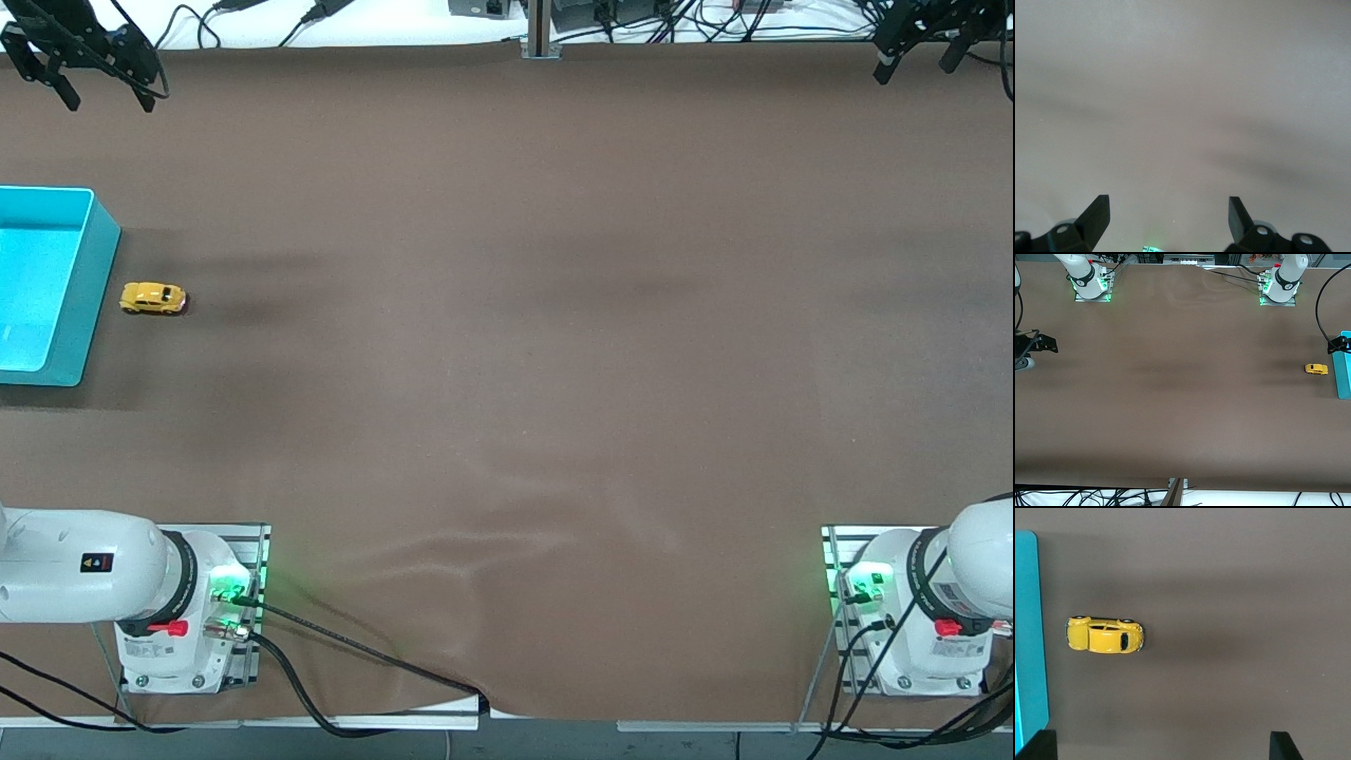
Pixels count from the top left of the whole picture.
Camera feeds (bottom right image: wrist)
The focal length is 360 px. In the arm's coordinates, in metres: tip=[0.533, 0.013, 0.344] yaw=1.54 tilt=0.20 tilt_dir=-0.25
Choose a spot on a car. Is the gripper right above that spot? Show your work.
Car: at (1105, 635)
Going straight down, the gripper lands at: (1190, 574)
Gap right in the picture ≈ -0.117 m
Gap up in the picture ≈ -0.076 m
Picture right, in the arm's axes = (cos(yaw), sin(yaw)) = (cos(1.54), sin(1.54)) = (0.031, 1.000)
Picture up, in the arm's axes = (-sin(yaw), cos(yaw)) = (-1.000, 0.031)
Move = gap right × picture right + gap up × picture up = -0.117 × (0.031, 1.000) + (-0.076) × (-1.000, 0.031) = (0.072, -0.119) m
Target = tip + move = (0.533, 0.013) + (0.072, -0.119) = (0.605, -0.106) m
Length of the move = √(0.072² + (-0.119)²) = 0.139 m
Lined up (within 0.02 m)? 0.139 ≥ 0.02, so no
